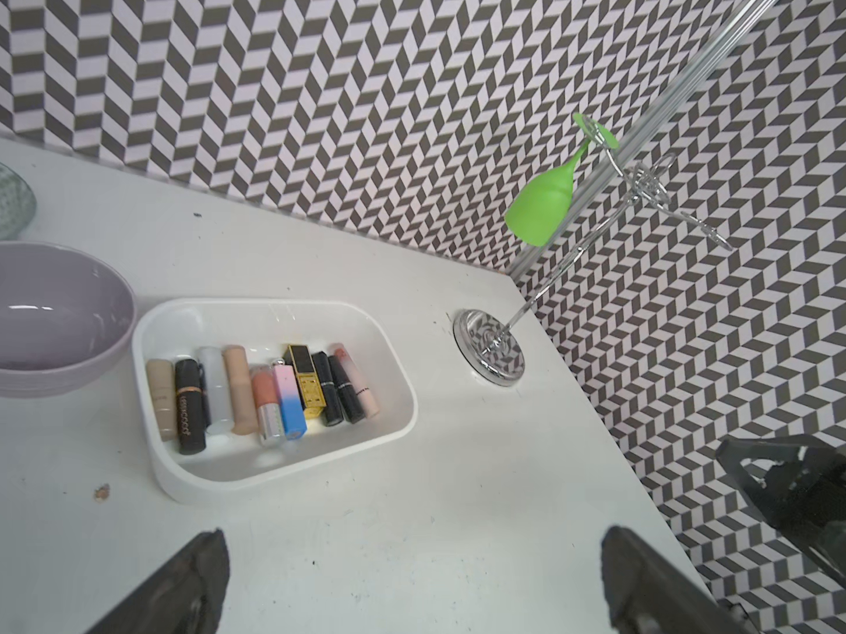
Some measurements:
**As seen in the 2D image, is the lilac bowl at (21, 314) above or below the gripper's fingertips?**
In the 2D image, the lilac bowl at (21, 314) is above the gripper's fingertips.

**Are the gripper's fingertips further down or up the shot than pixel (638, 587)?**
The gripper's fingertips are further up in the shot.

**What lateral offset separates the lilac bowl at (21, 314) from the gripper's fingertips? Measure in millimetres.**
309 millimetres left, roughly.

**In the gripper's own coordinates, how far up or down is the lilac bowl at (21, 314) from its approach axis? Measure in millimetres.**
Move the gripper 55 millimetres down.

